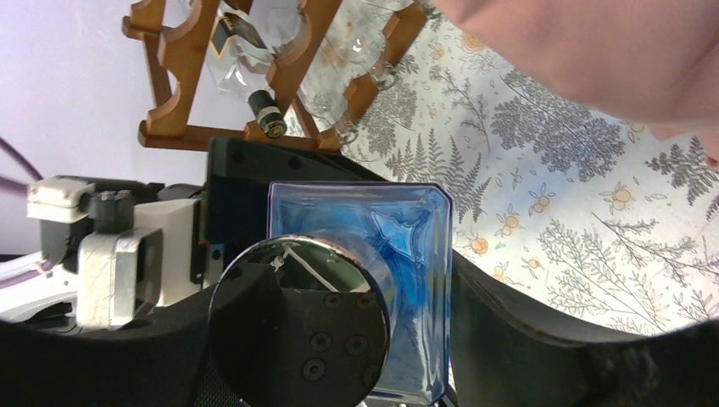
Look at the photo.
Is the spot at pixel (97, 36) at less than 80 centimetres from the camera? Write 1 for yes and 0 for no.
1

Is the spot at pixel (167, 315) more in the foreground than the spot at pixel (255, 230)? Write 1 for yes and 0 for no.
1

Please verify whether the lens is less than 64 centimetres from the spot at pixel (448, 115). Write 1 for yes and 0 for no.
1

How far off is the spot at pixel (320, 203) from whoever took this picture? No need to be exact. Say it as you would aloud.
Fourteen centimetres

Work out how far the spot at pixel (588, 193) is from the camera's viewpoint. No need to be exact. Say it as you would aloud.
Thirty centimetres

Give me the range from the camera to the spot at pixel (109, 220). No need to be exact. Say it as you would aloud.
Sixteen centimetres

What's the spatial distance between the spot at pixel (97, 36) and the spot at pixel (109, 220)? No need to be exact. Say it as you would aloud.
Fifty-six centimetres

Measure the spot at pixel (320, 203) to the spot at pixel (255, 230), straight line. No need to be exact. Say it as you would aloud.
Ten centimetres

